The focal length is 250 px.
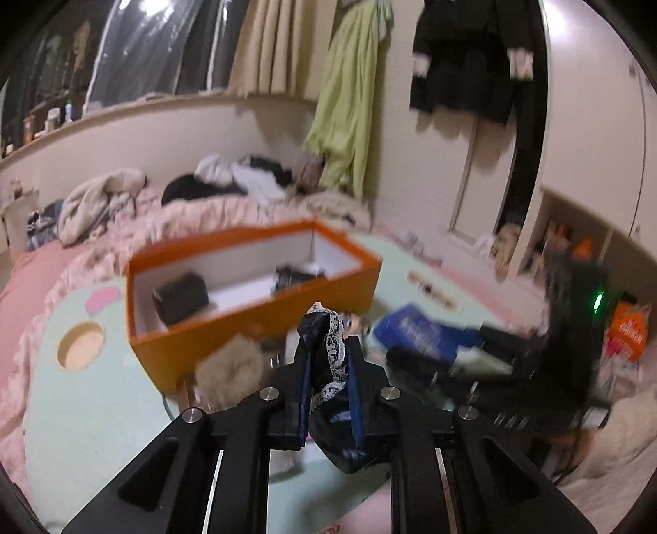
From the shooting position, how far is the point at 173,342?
143 millimetres

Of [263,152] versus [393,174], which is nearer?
[393,174]

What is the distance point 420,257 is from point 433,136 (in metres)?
0.486

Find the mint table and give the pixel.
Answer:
[102, 394]

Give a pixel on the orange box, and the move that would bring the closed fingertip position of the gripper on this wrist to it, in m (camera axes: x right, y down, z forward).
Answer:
(247, 288), offset (-0.097, -0.025, 0.163)

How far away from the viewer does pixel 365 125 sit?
3.056 feet

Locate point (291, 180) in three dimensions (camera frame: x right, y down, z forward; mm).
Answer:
(-200, -549, 1306)

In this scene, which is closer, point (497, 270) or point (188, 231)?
point (188, 231)

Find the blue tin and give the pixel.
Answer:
(423, 332)

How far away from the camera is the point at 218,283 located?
0.915ft

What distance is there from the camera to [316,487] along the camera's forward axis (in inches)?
4.95

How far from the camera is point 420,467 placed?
0.044 metres

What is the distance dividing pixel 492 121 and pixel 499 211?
312 millimetres

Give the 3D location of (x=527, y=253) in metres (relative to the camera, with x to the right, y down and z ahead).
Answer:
(0.633, -0.086, 0.623)

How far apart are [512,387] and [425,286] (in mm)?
247

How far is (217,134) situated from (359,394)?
57.59 inches

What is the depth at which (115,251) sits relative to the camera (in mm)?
467

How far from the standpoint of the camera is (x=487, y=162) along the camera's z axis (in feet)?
2.216

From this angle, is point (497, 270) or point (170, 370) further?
point (497, 270)

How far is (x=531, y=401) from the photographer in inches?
3.59

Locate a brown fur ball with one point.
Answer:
(229, 370)
